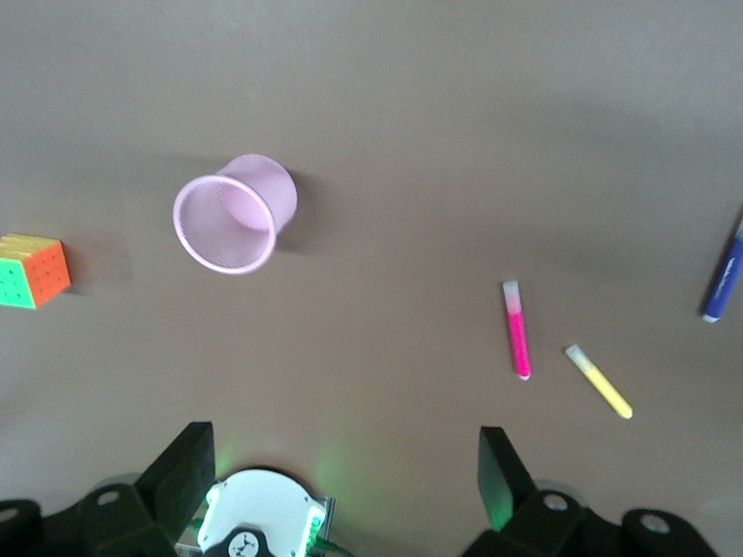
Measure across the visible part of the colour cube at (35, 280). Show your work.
Physical size ≈ 8.3 cm
Endpoints: (35, 237), (35, 308)
Size in the image = 308 - 237 = 71 px
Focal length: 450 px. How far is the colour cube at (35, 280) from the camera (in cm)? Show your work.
Distance from the camera = focal length × physical size / size in the image = 450 × 8.3 / 71 = 52.6 cm
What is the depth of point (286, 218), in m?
0.45
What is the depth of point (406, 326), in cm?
53.3
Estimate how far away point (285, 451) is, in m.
0.65
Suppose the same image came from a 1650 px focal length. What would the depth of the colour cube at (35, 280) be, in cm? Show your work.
Distance from the camera = focal length × physical size / size in the image = 1650 × 8.3 / 71 = 192.9 cm
